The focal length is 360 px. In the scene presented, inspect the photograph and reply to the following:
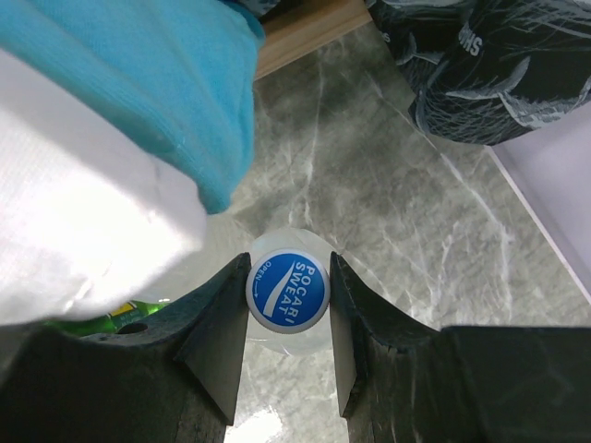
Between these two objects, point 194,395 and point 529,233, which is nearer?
point 194,395

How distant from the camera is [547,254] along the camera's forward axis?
1.085 feet

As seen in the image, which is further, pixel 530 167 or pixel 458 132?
pixel 530 167

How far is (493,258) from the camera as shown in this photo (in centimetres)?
33.0

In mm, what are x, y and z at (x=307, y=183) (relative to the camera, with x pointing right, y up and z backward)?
(4, 34, -343)

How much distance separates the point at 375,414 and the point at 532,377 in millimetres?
41

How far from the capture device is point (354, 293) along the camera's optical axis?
0.100 meters

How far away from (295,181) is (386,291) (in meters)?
0.131

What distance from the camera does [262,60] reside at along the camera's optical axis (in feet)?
1.095

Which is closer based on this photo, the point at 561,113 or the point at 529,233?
the point at 561,113

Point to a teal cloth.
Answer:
(158,83)

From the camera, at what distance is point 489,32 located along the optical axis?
15.3 cm

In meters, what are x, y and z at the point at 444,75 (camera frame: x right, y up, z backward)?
(0.074, 0.075, -0.187)

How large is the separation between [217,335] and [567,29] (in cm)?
16.4

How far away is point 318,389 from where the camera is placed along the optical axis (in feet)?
1.040

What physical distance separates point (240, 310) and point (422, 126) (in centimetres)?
15.9

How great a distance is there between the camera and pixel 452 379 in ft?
0.108

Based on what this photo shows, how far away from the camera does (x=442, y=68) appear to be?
188 millimetres
